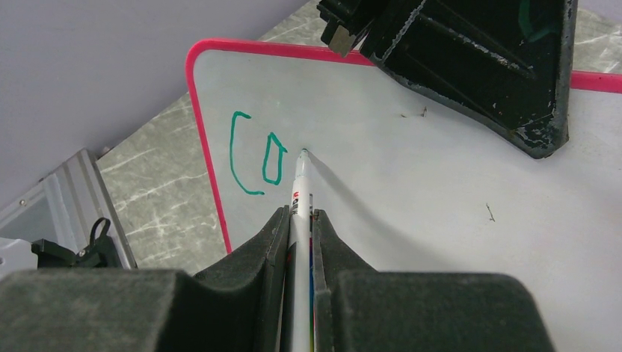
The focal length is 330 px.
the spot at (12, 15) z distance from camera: 41 cm
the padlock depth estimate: padlock not found
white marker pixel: (299, 188)
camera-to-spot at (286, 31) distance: 58 cm
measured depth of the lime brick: not found
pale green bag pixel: no pale green bag in this image
